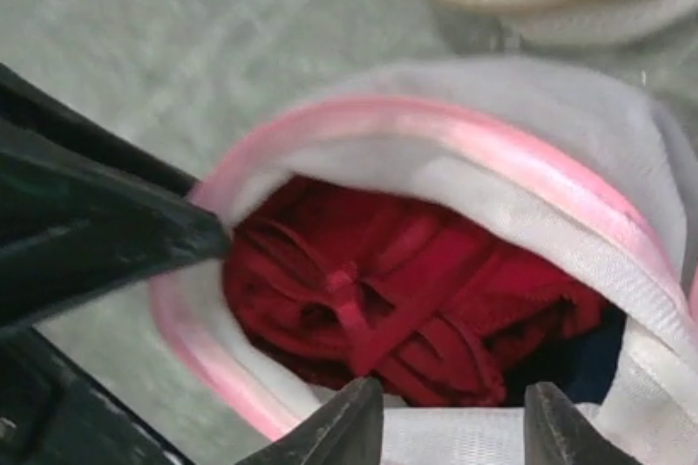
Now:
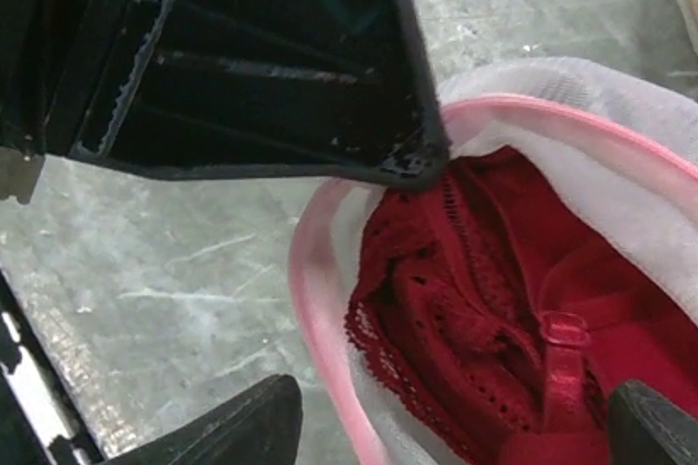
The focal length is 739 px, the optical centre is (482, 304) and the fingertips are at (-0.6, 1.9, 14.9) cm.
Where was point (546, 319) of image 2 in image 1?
[328, 278]
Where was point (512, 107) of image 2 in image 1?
[259, 151]
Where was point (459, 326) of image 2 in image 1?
[283, 318]
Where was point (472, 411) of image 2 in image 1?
[321, 361]
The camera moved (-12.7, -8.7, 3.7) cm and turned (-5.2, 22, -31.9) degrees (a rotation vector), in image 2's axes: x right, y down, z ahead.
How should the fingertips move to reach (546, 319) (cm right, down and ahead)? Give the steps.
Match in image 1: (328, 278)
Lens distortion: small
With the camera's turn undone = (328, 278) rotated by (5.2, -22, 31.9) degrees = (68, 25)
Disparity in x = 68 − 546 = -478 px
Pixels from centre = 68 − 482 = -414 px
Depth = (focal length × move right − pixels from centre × move ahead) / disparity = (739 × (-12.7) − (-414) × 3.7) / (-478) = (-9385.3 − (-1531.8)) / (-478) = -7853.5 / (-478) = 16.4 cm
Right of the camera = (x − centre x) × depth / focal length = (546 − 482) × 16.4 / 739 = 1.4 cm
Down from the camera = (y − centre y) × depth / focal length = (319 − 304) × 16.4 / 739 = 0.3 cm
Offset = (right, down, depth) − fingertips = (1.4, 0.3, 16.4) − (-0.6, 1.9, 14.9) = (2.0, -1.6, 1.5) cm
Would closing now pinch that exact spot? no
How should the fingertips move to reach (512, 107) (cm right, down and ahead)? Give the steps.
Match in image 1: (259, 151)
Lens distortion: small
With the camera's turn undone = (259, 151) rotated by (5.2, -22, 31.9) degrees = (68, -161)
Disparity in x = 68 − 512 = -444 px
Pixels from centre = 68 − 482 = -414 px
Depth = (focal length × move right − pixels from centre × move ahead) / disparity = (739 × (-12.7) − (-414) × 3.7) / (-444) = (-9385.3 − (-1531.8)) / (-444) = -7853.5 / (-444) = 17.7 cm
Right of the camera = (x − centre x) × depth / focal length = (512 − 482) × 17.7 / 739 = 0.7 cm
Down from the camera = (y − centre y) × depth / focal length = (107 − 304) × 17.7 / 739 = -4.7 cm
Offset = (right, down, depth) − fingertips = (0.7, -4.7, 17.7) − (-0.6, 1.9, 14.9) = (1.3, -6.6, 2.8) cm
Would closing now pinch that exact spot? no
